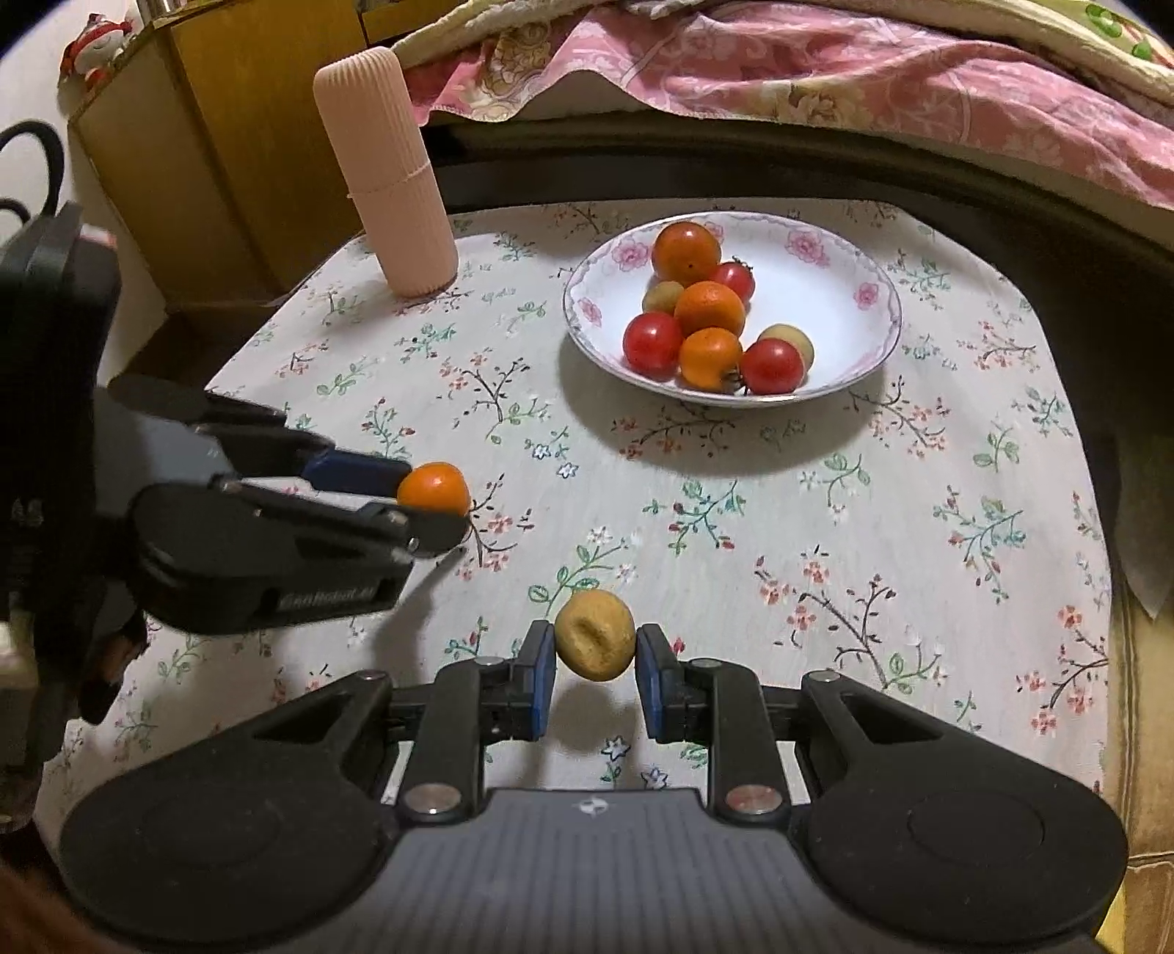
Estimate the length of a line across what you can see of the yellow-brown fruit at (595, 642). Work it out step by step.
Actual size ~ 2.5 cm
Opposite edges: (595, 588), (595, 682)
Size in the image = 682 - 588 = 94 px
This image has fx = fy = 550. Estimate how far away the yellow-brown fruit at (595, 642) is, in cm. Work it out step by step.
Depth = focal length * actual size / size in the image = 550 * 2.5 / 94 = 14.6 cm
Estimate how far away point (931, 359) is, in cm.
25.3
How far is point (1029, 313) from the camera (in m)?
0.27
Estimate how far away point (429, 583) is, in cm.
23.3
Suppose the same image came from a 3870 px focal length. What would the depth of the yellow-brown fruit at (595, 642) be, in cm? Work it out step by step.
Depth = focal length * actual size / size in the image = 3870 * 2.5 / 94 = 102.9 cm
